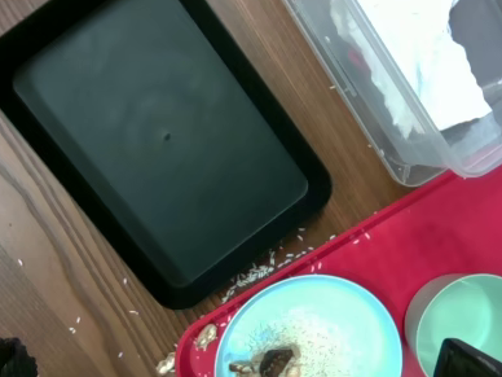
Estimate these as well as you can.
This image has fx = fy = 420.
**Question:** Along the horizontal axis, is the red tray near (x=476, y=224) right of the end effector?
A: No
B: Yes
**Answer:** B

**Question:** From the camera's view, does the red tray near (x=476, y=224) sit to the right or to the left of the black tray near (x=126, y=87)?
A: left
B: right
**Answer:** B

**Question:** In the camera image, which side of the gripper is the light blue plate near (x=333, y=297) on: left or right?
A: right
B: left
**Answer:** A

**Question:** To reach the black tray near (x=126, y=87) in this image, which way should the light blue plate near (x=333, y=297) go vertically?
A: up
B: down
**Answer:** A

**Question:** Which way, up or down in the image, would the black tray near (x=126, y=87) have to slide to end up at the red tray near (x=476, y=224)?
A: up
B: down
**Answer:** B

